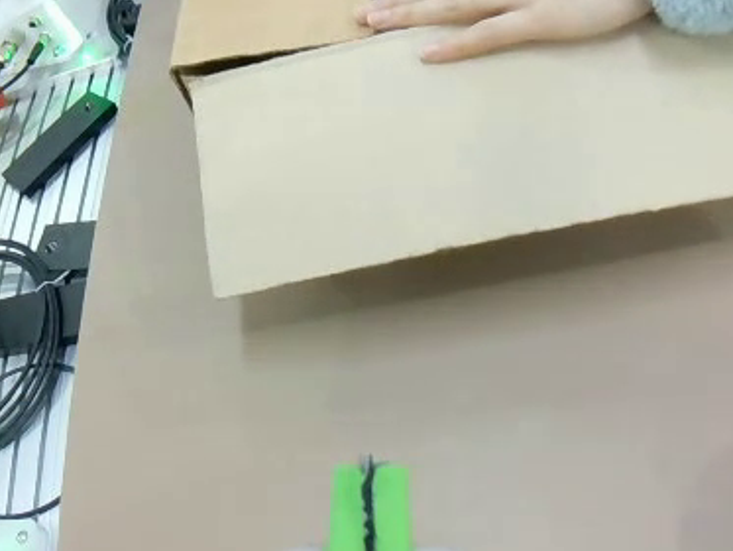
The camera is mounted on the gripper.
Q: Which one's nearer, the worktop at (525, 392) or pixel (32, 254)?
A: the worktop at (525, 392)
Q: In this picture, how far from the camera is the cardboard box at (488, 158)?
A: about 0.341 metres
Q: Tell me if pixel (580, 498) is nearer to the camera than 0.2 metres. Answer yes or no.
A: no
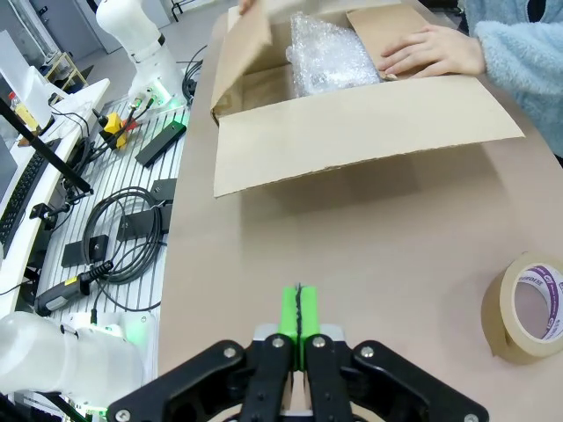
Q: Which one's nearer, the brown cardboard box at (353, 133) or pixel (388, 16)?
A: the brown cardboard box at (353, 133)
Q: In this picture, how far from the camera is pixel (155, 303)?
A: about 0.543 metres
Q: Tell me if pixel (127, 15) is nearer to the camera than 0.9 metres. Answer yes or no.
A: yes
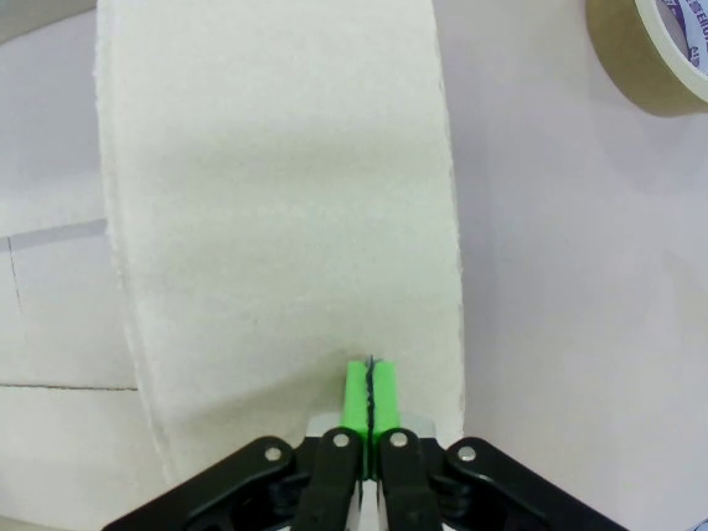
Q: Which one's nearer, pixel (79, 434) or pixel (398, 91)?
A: pixel (398, 91)
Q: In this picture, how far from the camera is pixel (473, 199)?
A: about 0.225 metres
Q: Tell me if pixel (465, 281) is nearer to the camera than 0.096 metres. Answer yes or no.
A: no
